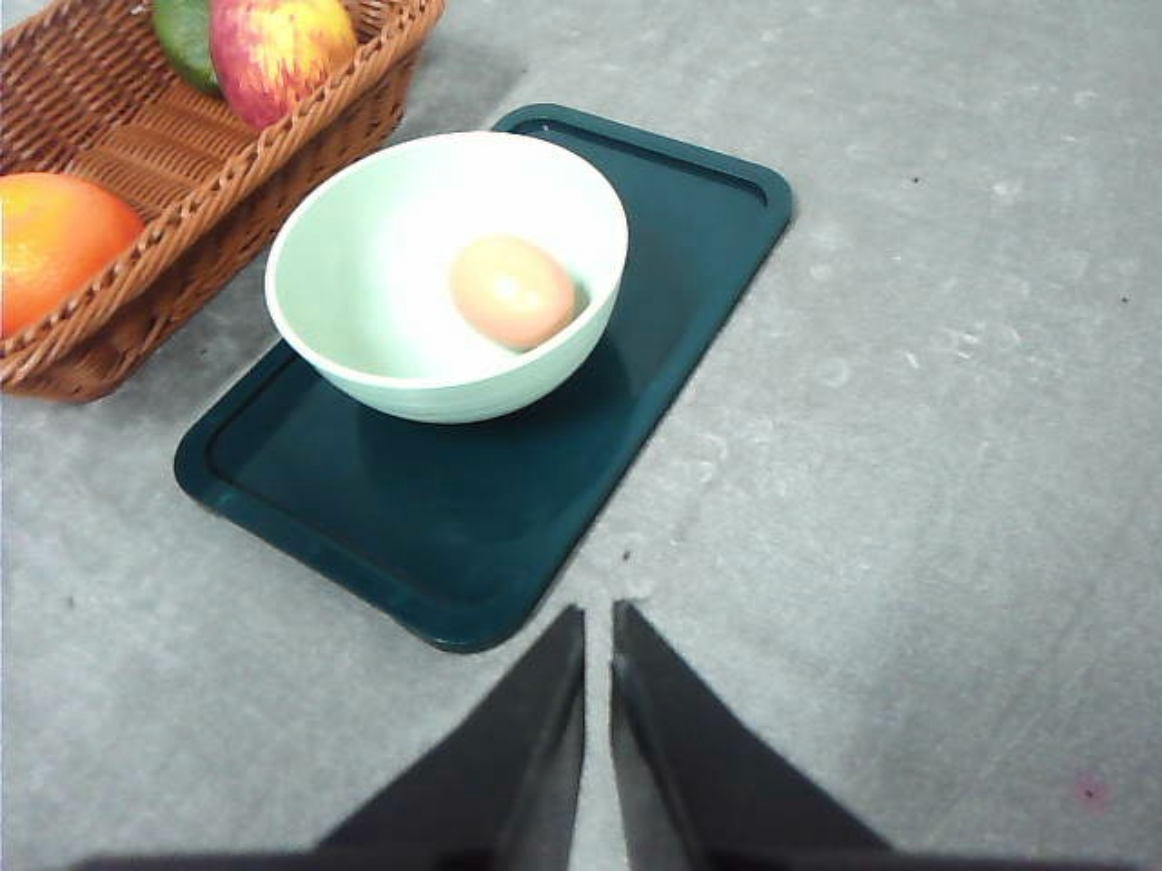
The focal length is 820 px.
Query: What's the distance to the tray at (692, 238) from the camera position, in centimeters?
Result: around 38.0 centimeters
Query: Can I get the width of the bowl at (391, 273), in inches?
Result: around 5.1 inches
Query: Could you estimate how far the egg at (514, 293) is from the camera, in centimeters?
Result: around 31.4 centimeters
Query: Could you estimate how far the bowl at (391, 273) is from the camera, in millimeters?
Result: around 350 millimeters
